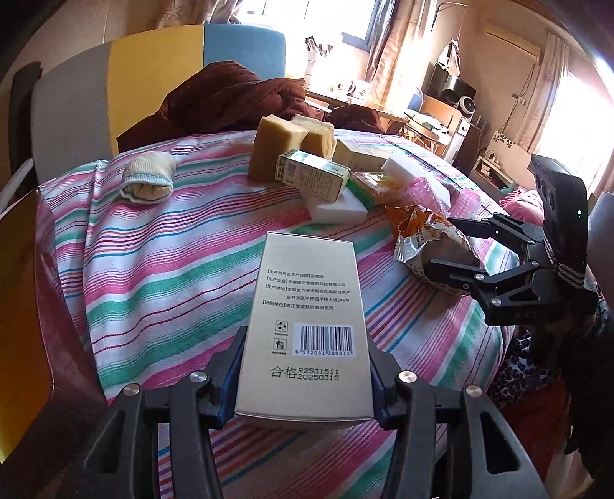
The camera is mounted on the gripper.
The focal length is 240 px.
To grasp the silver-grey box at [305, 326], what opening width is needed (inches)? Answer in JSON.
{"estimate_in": 1.9}
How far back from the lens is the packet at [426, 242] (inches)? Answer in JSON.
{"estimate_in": 7.0}
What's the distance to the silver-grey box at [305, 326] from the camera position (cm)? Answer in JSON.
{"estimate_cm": 9.2}
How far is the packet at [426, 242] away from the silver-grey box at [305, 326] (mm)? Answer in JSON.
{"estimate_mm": 141}
